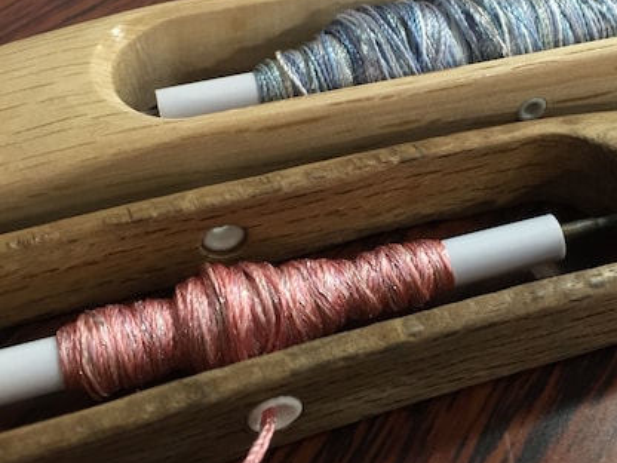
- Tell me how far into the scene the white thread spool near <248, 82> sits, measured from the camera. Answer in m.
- 0.253 meters
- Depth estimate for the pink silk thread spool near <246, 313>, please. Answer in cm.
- 22.7 centimeters
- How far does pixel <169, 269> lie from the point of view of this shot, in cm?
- 23.8 centimeters
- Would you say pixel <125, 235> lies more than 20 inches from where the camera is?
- no
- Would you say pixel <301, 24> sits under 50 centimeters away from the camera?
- yes
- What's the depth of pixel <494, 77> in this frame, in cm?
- 24.6 centimeters
